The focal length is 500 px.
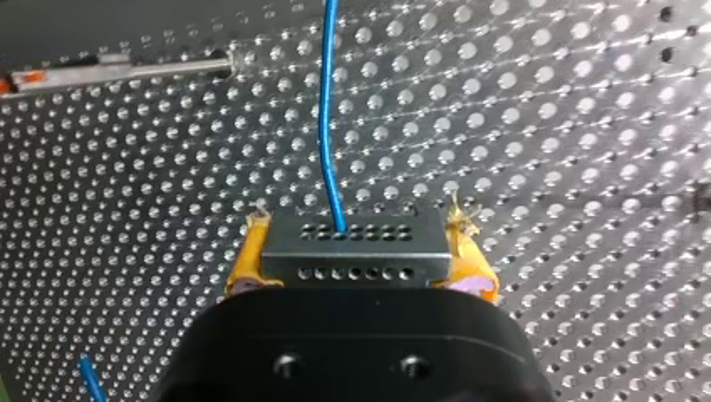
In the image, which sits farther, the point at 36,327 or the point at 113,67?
the point at 36,327

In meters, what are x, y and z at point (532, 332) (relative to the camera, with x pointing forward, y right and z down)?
(0.330, 0.117, 0.083)

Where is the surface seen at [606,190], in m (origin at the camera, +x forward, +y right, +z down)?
(0.290, 0.145, -0.009)

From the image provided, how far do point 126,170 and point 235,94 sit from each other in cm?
12.0

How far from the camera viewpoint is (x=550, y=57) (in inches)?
10.89

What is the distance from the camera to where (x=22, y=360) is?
530 mm

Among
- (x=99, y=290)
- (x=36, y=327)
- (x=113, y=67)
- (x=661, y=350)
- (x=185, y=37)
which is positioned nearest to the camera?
(x=113, y=67)

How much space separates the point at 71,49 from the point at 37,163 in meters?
0.111

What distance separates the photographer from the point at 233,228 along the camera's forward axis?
15.08 inches

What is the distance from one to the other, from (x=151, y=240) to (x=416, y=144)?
0.238m

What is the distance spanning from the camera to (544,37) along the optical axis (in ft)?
0.899

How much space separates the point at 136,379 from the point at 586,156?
0.435m

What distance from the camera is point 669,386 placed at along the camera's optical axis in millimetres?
313

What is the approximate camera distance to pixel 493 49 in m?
0.285

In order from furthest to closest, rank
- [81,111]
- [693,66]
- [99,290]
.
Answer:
[99,290], [81,111], [693,66]

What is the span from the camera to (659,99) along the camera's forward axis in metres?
0.267

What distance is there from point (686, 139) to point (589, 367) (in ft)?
0.506

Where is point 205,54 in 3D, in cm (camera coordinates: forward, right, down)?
(34.4, -10.2, -10.4)

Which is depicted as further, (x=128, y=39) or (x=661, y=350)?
(x=128, y=39)

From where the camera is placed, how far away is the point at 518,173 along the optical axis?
0.989 ft

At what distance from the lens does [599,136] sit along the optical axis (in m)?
0.281

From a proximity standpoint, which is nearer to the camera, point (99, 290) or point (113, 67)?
point (113, 67)

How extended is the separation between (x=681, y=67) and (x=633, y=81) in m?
0.023
